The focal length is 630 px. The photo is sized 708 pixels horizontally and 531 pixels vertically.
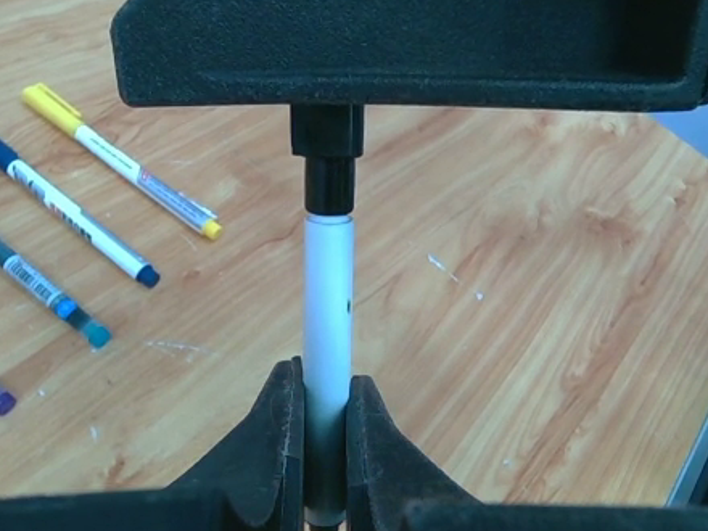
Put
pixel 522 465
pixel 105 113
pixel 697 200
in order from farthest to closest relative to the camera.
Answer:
pixel 697 200
pixel 105 113
pixel 522 465

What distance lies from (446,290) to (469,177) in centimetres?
10.2

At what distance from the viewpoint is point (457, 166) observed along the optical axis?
439 mm

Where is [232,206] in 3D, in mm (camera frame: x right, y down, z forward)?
(-69, -33, 359)

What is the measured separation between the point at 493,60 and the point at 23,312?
0.27 m

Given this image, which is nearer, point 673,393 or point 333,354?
point 333,354

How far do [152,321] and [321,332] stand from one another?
209 mm

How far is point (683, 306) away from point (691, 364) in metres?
0.05

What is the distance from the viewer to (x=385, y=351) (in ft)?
1.09

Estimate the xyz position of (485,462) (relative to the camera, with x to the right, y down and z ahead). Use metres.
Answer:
(0.065, 0.099, 0.310)

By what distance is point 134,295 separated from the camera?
308 mm

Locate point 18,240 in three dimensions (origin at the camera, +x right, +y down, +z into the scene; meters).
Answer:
(-0.167, -0.012, 0.306)

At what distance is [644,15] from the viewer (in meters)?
0.09

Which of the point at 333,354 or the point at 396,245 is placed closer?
the point at 333,354

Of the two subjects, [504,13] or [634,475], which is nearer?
[504,13]

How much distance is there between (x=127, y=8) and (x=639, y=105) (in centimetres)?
7.2

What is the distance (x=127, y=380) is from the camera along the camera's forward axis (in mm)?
281

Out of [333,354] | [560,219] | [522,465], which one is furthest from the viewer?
[560,219]

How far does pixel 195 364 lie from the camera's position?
0.30m

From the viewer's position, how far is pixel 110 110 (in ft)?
1.23

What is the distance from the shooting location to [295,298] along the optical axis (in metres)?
0.34

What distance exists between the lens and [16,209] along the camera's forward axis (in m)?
0.32
